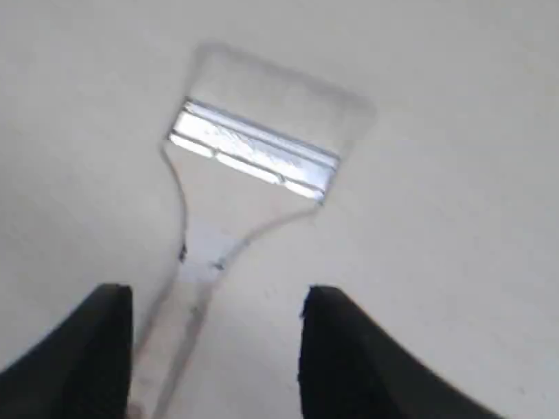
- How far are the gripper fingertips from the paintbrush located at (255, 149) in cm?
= 23.3
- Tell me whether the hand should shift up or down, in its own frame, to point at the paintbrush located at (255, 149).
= down
